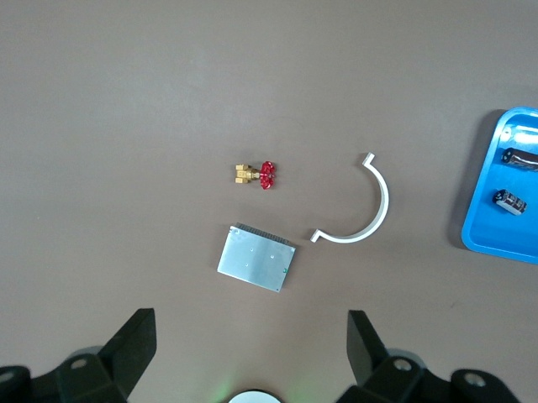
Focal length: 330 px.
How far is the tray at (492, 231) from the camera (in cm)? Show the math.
Physical span ≈ 24.8 cm
Opposite edges: (499, 118), (499, 255)
Apparent span = 255 − 118 = 137 px
Depth = focal length × physical span ÷ apparent span = 330 × 24.8 ÷ 137 = 59.7 cm
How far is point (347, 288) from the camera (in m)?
0.666
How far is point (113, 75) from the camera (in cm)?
62.1
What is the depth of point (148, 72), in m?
0.615
